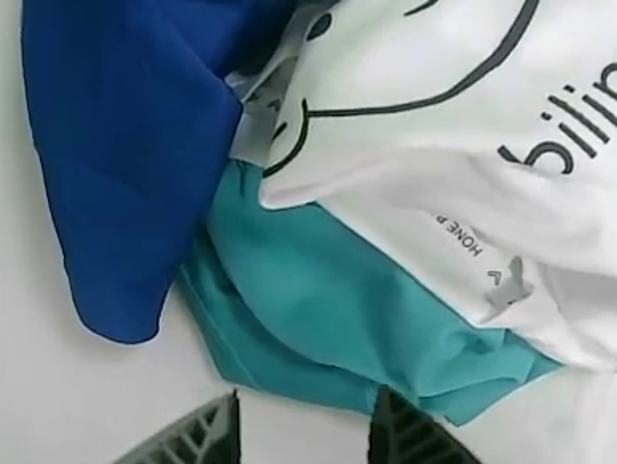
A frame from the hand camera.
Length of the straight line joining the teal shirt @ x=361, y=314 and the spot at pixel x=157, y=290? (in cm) 7.8 cm
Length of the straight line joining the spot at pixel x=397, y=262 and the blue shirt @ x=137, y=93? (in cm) 10.4 cm
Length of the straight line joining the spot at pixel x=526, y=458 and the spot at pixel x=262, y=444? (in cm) 10.4 cm
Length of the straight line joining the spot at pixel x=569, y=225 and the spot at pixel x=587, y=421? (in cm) 10.6 cm
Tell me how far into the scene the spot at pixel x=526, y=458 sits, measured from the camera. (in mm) 266 mm
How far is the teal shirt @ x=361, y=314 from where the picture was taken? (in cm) 25.2 cm
